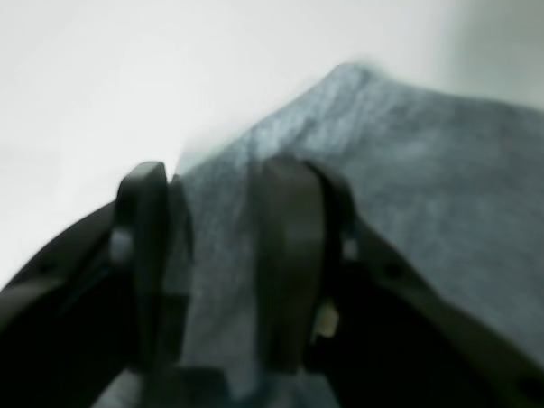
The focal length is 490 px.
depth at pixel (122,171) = 127 millimeters
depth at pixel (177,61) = 127 millimeters
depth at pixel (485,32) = 126 millimeters
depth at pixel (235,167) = 126 millimeters
